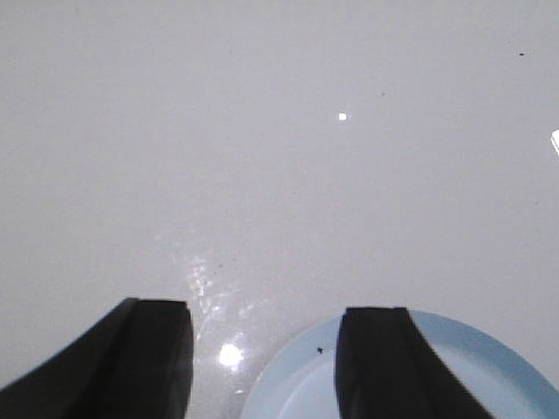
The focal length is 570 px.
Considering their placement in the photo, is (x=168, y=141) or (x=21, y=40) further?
(x=21, y=40)

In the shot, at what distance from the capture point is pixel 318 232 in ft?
1.404

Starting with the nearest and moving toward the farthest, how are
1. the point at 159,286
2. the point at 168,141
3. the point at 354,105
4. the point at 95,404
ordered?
the point at 95,404, the point at 159,286, the point at 168,141, the point at 354,105

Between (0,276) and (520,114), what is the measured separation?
45.4cm

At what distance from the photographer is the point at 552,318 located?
14.84 inches

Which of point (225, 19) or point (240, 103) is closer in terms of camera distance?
point (240, 103)

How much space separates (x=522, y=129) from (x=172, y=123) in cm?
31.2

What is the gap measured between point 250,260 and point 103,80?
0.276 m

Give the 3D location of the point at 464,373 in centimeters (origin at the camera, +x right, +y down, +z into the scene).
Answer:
(11.2, 10.0, 35.1)

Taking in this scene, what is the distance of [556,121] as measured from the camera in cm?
52.1

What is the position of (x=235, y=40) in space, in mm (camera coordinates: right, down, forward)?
(-48, -183, 621)

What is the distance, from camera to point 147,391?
90 millimetres

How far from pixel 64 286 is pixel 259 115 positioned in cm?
23.3

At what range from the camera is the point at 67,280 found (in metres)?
0.396

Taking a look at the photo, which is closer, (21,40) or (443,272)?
(443,272)

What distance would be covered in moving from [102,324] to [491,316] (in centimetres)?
32.7

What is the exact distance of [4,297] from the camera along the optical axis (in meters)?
0.386

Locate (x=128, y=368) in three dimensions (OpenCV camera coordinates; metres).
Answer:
(-0.025, 0.026, 0.095)

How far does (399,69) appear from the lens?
0.581 metres

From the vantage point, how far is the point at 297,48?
24.00 inches

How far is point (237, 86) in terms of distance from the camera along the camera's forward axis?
561 millimetres

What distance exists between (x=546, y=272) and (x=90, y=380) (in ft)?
1.257

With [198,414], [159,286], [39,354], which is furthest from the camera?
[159,286]
